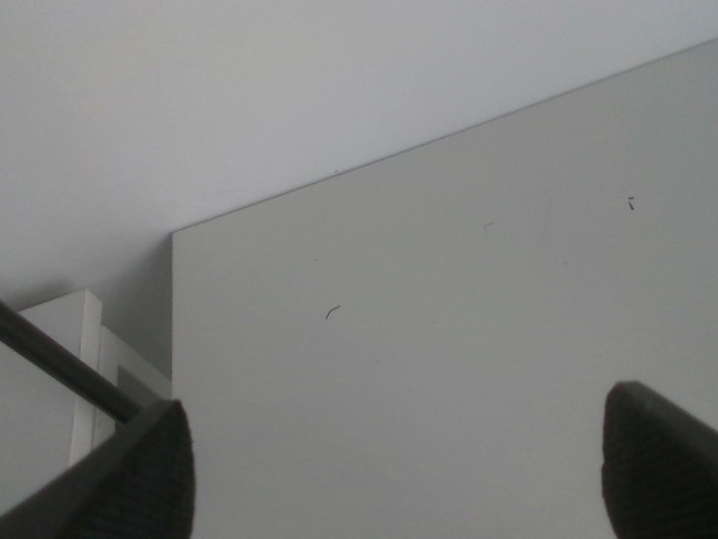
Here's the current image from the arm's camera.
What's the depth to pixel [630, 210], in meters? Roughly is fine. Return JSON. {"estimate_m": 0.52}
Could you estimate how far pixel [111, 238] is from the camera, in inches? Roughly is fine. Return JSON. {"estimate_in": 26}
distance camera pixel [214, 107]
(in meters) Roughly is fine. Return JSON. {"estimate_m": 0.55}
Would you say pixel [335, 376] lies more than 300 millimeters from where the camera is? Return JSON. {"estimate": true}
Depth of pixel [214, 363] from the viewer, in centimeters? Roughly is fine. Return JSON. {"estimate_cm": 57}
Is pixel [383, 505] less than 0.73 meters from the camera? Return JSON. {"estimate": true}
